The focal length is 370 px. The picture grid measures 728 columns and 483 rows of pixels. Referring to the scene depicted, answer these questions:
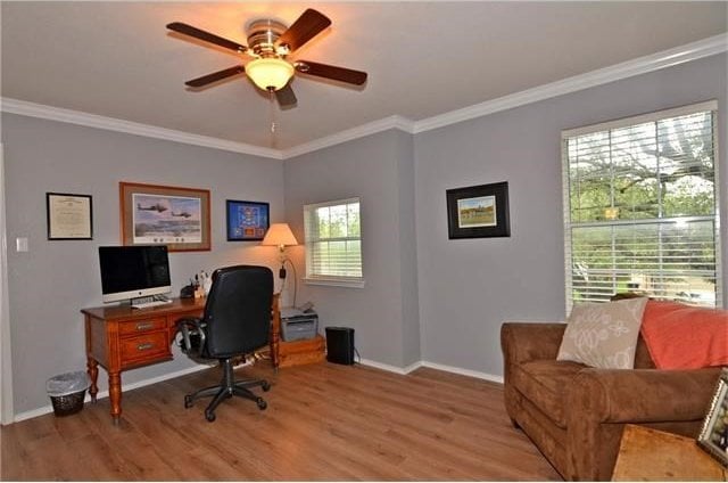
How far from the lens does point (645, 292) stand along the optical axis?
8.25 ft

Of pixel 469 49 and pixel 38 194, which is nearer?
pixel 469 49

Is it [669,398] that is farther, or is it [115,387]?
[115,387]

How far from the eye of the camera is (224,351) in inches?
107

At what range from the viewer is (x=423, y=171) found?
3.66 m

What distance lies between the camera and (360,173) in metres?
3.81

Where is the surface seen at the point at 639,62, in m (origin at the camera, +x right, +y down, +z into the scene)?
(1.81, -1.18, 2.46)

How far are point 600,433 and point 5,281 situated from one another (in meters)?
3.80

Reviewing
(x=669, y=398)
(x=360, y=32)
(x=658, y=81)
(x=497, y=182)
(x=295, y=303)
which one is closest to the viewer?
(x=669, y=398)

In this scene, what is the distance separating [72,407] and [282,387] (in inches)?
60.5

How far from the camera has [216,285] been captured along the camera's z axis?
102 inches

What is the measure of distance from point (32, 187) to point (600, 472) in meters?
4.01

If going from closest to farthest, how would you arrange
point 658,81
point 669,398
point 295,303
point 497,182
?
point 669,398, point 658,81, point 497,182, point 295,303

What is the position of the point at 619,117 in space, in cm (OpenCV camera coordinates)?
(176, -85, 258)

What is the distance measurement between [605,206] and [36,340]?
14.2ft

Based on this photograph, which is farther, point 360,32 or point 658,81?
point 658,81

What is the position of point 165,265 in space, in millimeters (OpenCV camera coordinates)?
(-1765, 217, 3332)

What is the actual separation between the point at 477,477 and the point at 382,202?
7.74ft

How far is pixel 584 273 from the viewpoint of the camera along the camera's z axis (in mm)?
2771

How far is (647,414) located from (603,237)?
1448 mm

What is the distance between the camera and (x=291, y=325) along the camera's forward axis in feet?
12.9

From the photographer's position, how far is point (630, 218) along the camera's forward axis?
2.56 metres

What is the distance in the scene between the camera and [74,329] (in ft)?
9.97
